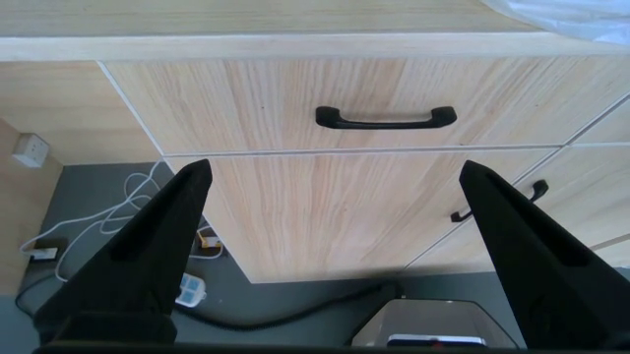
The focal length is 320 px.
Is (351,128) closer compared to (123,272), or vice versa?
(123,272)

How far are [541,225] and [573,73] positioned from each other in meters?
0.244

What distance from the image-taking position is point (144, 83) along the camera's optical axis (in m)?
0.239

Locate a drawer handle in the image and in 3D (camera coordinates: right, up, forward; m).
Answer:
(387, 125), at (0.062, 0.047, 0.283)

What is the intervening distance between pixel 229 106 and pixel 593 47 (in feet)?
0.909

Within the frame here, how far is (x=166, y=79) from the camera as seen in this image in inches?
9.35

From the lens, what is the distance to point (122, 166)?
41.75 inches

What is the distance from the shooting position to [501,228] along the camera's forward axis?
0.101 metres

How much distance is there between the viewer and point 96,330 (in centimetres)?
6.2

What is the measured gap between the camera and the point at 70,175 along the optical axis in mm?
1035

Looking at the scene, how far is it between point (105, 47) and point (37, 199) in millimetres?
1020

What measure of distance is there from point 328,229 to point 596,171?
37.8 centimetres

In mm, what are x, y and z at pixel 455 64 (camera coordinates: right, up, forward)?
(104, 87, 244)

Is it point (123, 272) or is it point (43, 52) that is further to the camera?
point (43, 52)

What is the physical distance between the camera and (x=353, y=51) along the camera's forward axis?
0.226 meters

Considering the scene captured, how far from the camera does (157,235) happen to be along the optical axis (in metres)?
0.087

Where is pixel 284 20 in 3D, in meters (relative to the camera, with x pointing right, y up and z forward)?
(-0.020, 0.104, 0.212)

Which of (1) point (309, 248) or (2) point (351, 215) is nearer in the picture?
(2) point (351, 215)
